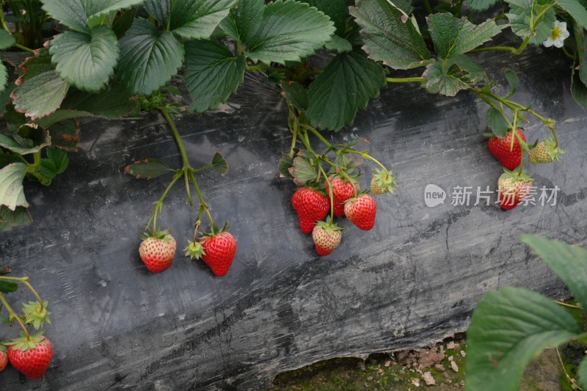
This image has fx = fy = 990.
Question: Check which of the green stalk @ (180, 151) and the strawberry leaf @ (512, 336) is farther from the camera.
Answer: the green stalk

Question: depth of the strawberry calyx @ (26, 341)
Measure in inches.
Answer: 32 in

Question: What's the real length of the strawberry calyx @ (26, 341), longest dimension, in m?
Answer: 0.03 m

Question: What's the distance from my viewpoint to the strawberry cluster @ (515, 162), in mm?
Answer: 972 mm

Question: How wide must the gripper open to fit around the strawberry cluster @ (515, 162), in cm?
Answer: 7 cm

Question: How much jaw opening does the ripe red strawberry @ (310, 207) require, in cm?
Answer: 3 cm

